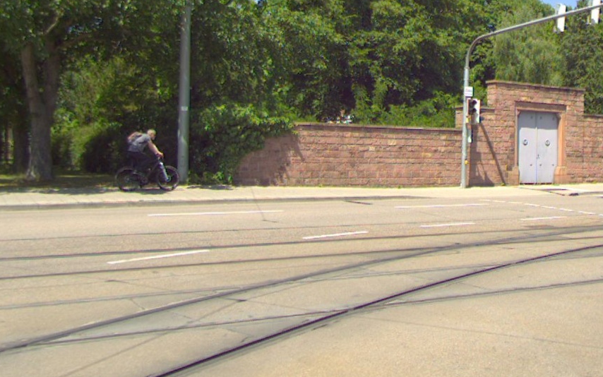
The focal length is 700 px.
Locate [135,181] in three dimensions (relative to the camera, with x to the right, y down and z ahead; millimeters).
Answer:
(-4523, -222, 19977)

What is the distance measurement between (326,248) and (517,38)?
181 ft

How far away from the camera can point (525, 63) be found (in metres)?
58.5

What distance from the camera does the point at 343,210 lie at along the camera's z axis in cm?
1591

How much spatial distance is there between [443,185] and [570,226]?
11389mm

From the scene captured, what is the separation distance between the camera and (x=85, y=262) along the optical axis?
9433 mm

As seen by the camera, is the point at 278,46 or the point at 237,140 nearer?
the point at 237,140

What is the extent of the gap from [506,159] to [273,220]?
1526 cm

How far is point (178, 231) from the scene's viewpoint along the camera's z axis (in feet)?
40.9

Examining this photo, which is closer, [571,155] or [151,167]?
[151,167]

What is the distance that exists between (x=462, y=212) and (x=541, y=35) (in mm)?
61438

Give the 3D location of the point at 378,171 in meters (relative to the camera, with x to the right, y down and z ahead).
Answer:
(2.72, -0.57, 24.16)

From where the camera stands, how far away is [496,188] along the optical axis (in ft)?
79.8

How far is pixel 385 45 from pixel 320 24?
9.18 feet

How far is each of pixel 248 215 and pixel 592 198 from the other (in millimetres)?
10941

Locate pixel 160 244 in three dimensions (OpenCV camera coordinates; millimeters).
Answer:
(-2116, 815, 11056)

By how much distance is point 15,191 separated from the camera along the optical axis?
19215mm

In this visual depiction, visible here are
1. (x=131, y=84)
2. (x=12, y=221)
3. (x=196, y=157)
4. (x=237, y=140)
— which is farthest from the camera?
(x=131, y=84)

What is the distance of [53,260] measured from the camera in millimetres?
9492

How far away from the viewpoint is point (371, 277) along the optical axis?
829 cm

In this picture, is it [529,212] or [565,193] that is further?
[565,193]

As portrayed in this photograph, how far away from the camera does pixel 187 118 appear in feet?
75.2

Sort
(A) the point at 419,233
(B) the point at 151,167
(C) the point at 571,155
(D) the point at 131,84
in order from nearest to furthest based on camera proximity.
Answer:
1. (A) the point at 419,233
2. (B) the point at 151,167
3. (C) the point at 571,155
4. (D) the point at 131,84
